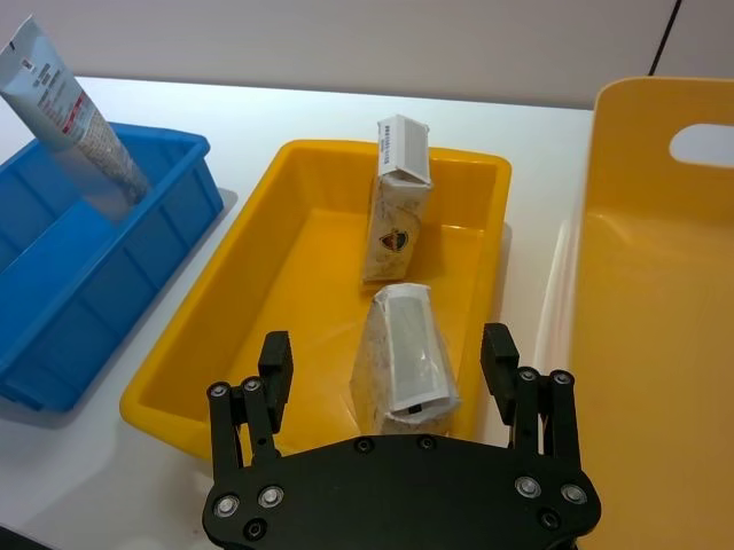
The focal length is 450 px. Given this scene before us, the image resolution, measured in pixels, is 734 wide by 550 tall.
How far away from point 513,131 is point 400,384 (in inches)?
14.08

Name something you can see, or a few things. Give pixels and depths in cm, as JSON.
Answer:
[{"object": "pale tube", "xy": [63, 109], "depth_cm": 31.3}]

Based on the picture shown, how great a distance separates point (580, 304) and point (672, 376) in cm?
7.2

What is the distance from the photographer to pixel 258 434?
0.138 metres

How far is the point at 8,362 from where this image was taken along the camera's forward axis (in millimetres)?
261

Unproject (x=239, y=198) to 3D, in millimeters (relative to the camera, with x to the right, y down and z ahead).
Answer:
(-126, -73, 437)

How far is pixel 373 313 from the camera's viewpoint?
22.1 cm

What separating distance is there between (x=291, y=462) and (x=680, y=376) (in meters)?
0.279

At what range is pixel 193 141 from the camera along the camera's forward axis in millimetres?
380

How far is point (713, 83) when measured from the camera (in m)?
0.276

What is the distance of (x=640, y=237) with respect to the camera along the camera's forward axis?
1.164 ft

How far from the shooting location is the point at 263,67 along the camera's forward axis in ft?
1.812

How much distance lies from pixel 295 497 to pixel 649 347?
283mm

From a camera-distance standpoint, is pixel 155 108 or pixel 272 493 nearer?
pixel 272 493

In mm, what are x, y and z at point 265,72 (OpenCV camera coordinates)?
(-129, -251, 558)

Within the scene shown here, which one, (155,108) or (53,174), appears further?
(155,108)

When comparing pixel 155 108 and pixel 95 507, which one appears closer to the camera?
pixel 95 507

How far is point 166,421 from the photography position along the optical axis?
22.5cm
